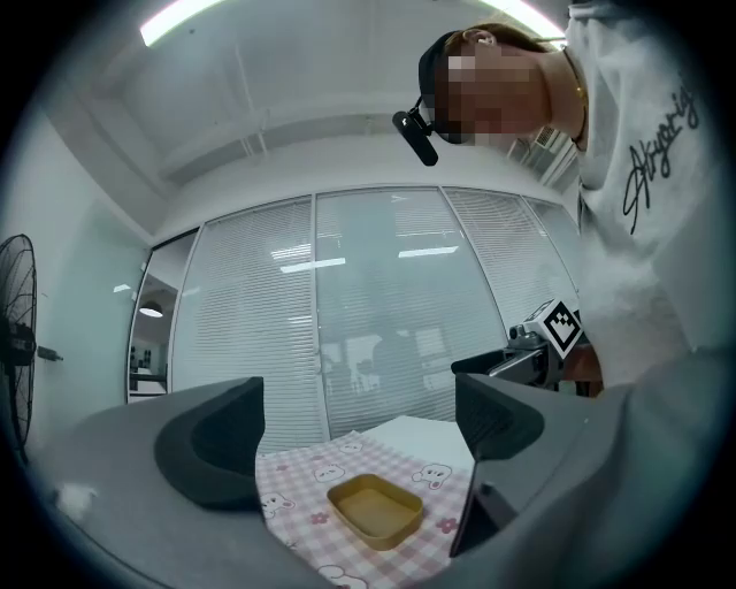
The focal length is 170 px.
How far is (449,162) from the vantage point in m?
1.566

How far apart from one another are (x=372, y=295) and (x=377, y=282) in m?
0.087

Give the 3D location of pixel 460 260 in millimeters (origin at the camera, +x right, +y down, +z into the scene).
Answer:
(621, -230, 1081)

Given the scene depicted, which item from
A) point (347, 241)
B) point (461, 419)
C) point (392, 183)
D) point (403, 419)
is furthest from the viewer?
point (392, 183)

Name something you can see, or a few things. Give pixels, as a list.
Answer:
- container (375, 511)

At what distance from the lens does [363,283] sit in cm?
100.2

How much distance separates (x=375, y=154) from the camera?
1.547 meters

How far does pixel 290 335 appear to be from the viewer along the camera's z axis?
87.8 cm

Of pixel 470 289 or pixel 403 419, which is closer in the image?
pixel 403 419

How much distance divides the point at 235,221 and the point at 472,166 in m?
2.556

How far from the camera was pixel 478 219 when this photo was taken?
125.6 cm

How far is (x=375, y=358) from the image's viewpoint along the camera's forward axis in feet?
2.786

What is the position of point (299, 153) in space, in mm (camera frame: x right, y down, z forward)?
(-780, -1597, 1565)

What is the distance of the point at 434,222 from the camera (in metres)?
1.203

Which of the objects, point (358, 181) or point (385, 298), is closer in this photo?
point (385, 298)

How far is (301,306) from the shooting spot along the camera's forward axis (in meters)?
0.940

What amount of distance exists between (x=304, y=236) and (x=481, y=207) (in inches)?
60.60

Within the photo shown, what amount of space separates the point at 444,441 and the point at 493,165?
2868mm
